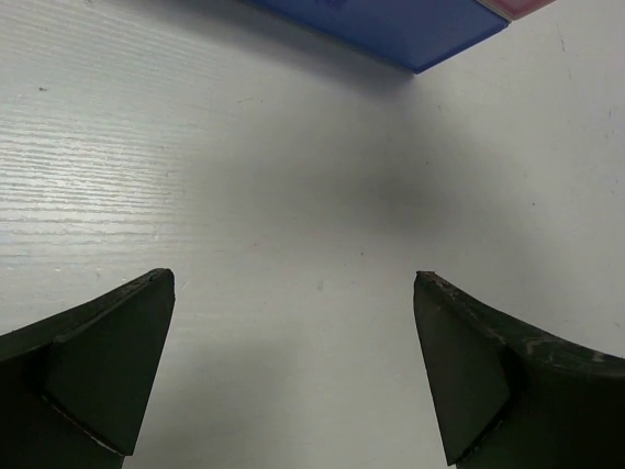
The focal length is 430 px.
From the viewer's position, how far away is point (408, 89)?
0.331 meters

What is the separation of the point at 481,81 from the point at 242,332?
0.316 meters

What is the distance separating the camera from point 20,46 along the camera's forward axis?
0.184 metres

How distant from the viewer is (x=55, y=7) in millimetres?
194

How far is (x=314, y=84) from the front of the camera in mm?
277

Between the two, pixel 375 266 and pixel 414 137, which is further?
pixel 414 137

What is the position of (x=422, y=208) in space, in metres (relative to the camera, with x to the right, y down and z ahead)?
(0.082, -0.020, 0.322)

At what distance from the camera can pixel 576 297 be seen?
1.451ft

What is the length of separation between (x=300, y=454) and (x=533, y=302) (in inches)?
10.50

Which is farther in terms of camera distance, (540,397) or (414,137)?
(414,137)

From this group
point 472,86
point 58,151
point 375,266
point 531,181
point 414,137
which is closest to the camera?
point 58,151

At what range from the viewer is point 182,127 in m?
0.223

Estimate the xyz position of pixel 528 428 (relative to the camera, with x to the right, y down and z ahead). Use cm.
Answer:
(3.6, 3.3, 7.2)

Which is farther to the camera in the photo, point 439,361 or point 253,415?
point 253,415

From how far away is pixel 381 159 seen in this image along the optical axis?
0.304m

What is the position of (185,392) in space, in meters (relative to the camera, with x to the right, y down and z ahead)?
(-0.061, 0.076, 0.207)

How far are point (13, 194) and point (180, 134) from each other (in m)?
0.080

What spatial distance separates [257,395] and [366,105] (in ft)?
0.662

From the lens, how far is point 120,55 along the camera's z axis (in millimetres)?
208

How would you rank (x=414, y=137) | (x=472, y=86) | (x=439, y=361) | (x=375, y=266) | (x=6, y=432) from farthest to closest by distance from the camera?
(x=472, y=86) → (x=414, y=137) → (x=375, y=266) → (x=439, y=361) → (x=6, y=432)

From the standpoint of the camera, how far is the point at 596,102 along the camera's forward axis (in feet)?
1.776

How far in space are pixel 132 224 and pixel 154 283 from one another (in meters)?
0.083

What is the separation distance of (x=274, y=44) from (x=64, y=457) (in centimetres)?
24.2
